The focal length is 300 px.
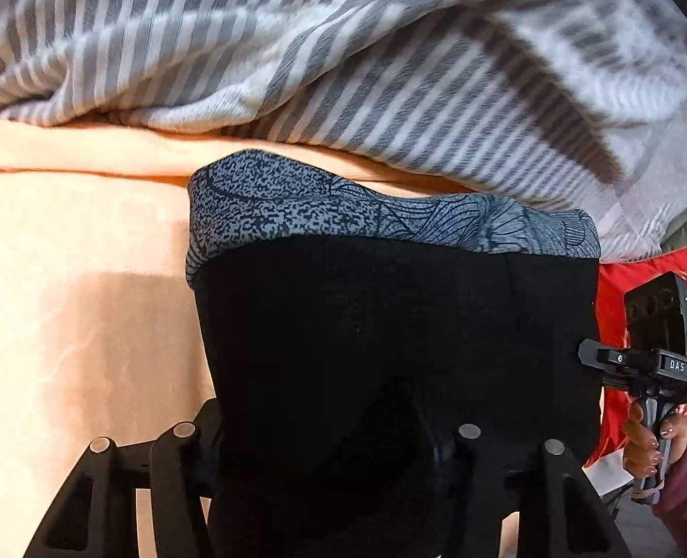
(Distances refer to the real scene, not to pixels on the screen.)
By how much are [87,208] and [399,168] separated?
0.598 feet

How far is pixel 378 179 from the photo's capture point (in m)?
0.190

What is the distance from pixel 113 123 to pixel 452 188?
0.231 metres

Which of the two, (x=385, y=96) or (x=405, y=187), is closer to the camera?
(x=385, y=96)

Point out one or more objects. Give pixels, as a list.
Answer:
- black leggings (397, 351)
- striped blanket (324, 59)

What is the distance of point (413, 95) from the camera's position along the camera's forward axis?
13.6 centimetres

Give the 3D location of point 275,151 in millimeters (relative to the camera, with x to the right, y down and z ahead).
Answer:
(-37, -72, 157)

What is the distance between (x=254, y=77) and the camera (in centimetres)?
11.4

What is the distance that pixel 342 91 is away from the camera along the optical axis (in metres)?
0.134

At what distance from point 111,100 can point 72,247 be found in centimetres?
7.6

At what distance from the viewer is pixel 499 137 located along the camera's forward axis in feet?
0.517

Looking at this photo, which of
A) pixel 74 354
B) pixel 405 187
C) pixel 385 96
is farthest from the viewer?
pixel 405 187

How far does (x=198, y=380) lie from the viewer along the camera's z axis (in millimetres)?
129

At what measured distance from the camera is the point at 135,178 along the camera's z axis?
12.6cm

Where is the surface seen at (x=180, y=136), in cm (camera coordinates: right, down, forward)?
(-8.6, -7.8, 13.1)

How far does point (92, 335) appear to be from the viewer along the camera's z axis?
0.332ft

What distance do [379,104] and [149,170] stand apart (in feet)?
0.417

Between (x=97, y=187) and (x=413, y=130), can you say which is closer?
(x=97, y=187)
